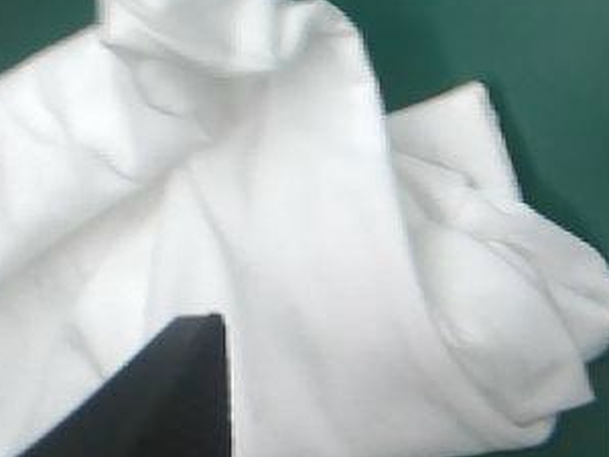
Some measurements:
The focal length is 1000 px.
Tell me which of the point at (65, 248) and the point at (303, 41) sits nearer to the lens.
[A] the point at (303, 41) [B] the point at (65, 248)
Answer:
A
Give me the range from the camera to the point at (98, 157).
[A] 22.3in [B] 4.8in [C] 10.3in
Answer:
C
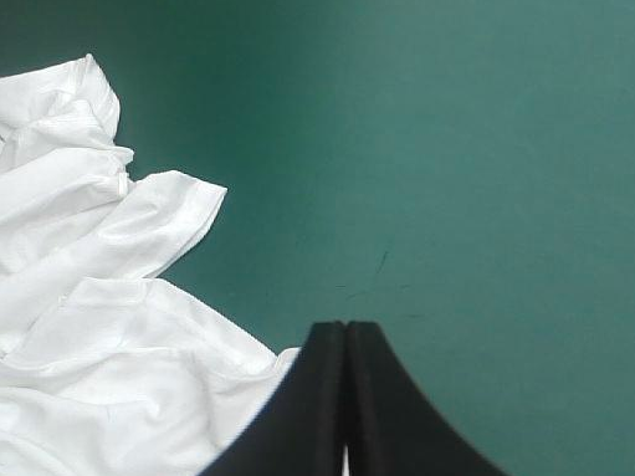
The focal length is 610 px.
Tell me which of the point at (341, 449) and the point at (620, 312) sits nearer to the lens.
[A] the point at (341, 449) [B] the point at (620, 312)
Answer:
A
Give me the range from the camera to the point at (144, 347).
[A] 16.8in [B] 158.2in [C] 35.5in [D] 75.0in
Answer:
A
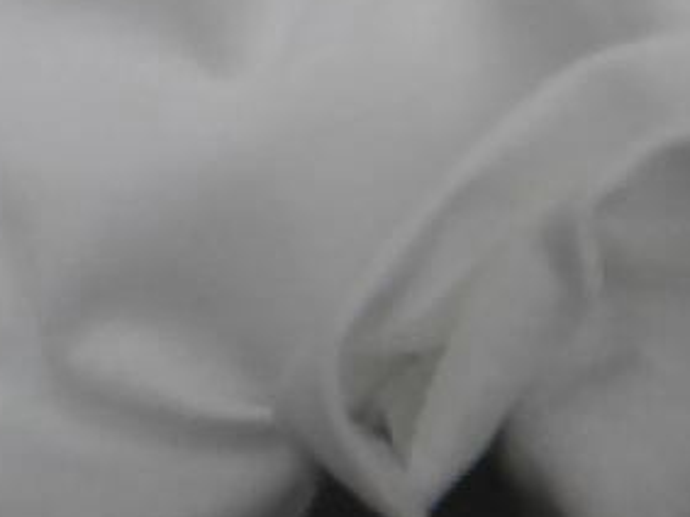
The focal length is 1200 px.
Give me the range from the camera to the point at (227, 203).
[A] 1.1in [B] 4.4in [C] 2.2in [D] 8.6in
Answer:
B
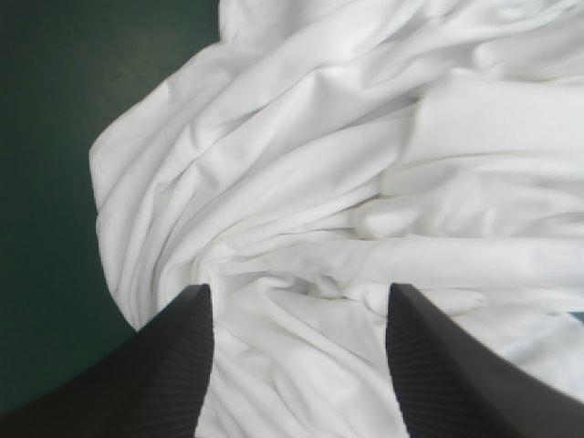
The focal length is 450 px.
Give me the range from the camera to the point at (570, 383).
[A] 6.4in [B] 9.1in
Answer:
B
